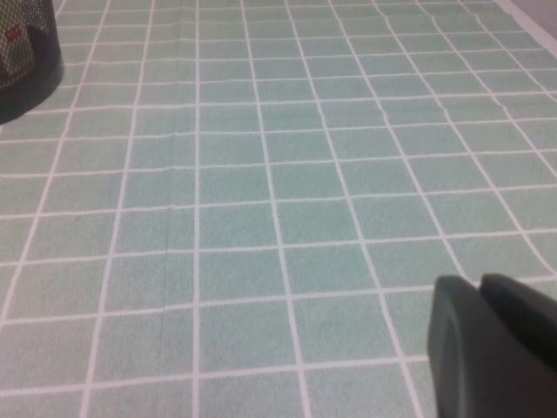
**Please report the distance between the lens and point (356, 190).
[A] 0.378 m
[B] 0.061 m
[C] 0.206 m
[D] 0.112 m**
[A]

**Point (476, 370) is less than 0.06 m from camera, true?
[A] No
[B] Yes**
[A]

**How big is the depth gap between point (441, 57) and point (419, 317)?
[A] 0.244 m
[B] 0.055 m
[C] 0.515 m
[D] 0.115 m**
[A]

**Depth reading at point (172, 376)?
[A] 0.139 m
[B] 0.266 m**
[B]

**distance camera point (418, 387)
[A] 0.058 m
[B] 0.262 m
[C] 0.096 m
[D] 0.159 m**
[B]

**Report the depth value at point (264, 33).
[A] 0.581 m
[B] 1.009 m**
[A]

